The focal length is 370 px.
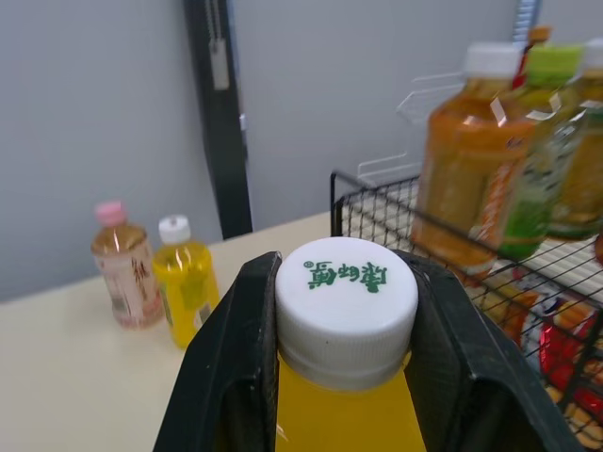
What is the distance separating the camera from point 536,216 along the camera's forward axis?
0.283 meters

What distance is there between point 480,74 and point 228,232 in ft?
2.050

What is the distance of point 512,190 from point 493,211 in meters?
0.018

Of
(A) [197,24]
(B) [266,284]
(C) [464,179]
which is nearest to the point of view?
(B) [266,284]

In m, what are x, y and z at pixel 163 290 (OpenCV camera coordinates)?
(-0.141, 0.065, 0.376)

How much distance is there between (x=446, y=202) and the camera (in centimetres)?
24.8

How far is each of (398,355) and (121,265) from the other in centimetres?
39.6

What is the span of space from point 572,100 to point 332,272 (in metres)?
0.284

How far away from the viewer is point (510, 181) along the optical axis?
23.5 centimetres

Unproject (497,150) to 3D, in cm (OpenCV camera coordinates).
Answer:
(11.7, -4.6, 22.3)

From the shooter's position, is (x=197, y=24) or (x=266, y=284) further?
(x=197, y=24)

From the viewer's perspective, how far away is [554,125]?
260 mm

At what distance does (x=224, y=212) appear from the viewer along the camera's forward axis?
0.756 metres

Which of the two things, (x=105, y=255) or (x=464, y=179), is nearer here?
(x=464, y=179)

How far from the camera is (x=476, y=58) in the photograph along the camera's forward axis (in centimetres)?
22.3

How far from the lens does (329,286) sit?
0.078 meters

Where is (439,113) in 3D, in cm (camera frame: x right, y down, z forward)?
(8.9, -7.4, 24.1)

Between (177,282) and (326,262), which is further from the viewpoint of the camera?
(177,282)

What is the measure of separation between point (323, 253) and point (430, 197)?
191 mm

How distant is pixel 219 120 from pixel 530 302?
556 millimetres

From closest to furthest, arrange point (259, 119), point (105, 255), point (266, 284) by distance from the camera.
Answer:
point (266, 284)
point (105, 255)
point (259, 119)

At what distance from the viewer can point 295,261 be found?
8.6 cm

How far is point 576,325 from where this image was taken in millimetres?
296
